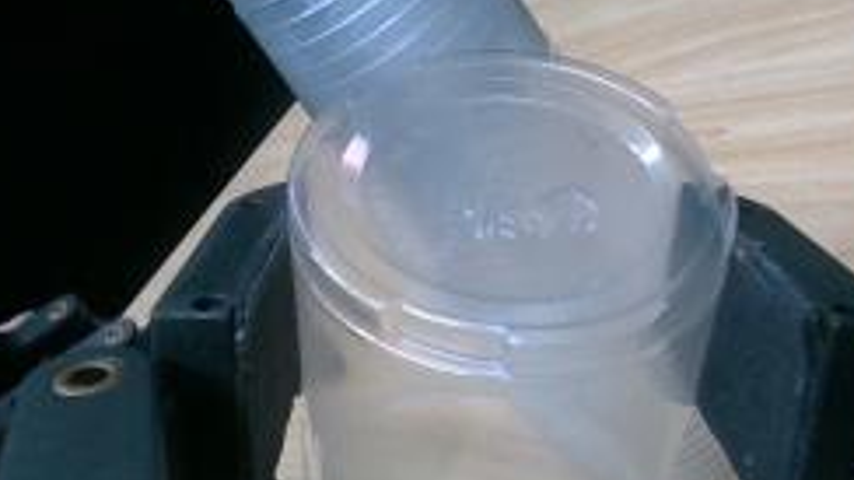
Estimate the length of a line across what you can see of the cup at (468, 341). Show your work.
Real size ≈ 4.5 cm
Edge pixels: (302, 341), (705, 341)
Size in the image = 705 − 302 = 403 px
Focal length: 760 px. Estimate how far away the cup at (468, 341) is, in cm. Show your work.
Distance = focal length × real size ÷ size in the image = 760 × 4.5 ÷ 403 = 8.5 cm
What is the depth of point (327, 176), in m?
0.089
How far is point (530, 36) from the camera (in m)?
0.167
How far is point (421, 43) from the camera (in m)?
0.149
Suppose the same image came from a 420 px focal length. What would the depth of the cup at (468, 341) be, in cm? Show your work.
Distance = focal length × real size ÷ size in the image = 420 × 4.5 ÷ 403 = 4.7 cm
